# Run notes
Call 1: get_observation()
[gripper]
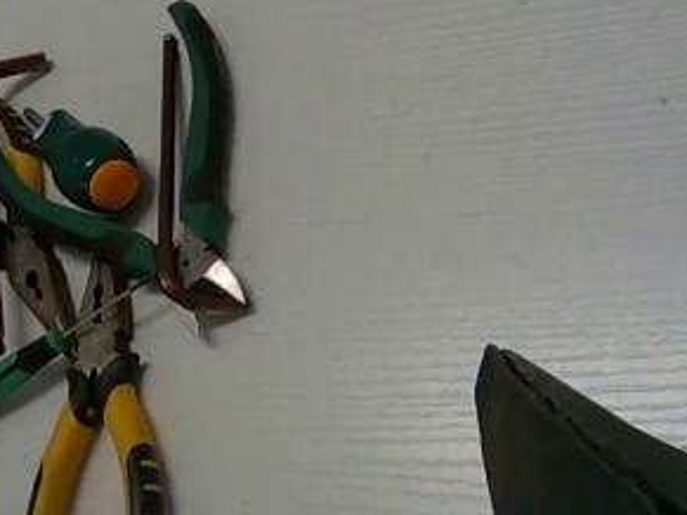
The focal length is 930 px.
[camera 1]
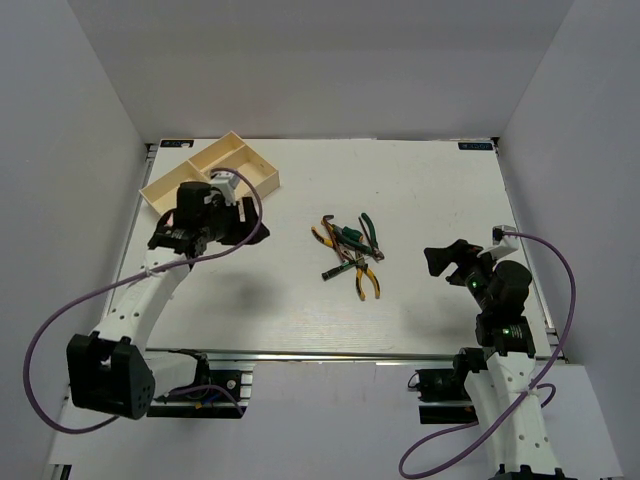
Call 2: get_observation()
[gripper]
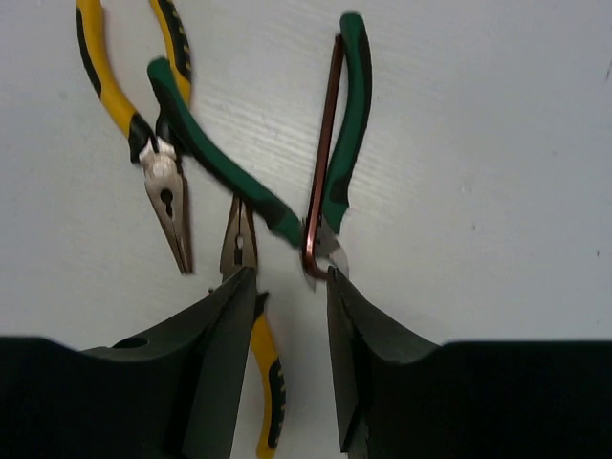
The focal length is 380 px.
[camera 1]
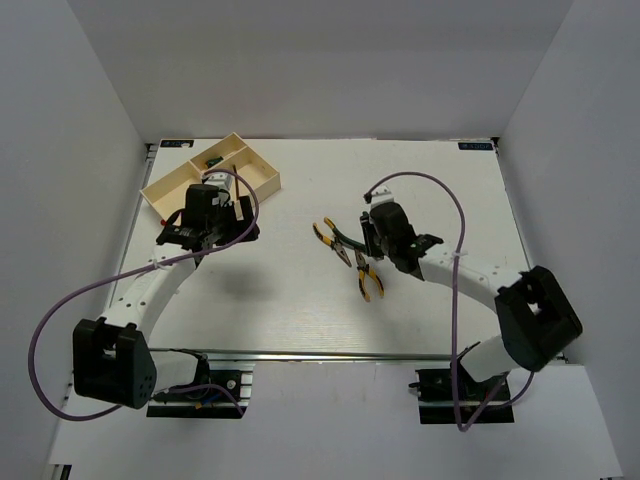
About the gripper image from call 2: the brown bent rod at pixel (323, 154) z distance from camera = 21.5 cm
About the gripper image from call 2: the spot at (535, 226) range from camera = 22.9 cm
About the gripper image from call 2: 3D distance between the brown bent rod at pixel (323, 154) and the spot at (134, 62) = 12.3 cm
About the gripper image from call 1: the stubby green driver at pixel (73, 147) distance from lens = 37.5 cm
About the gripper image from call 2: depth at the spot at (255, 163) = 22.1 cm
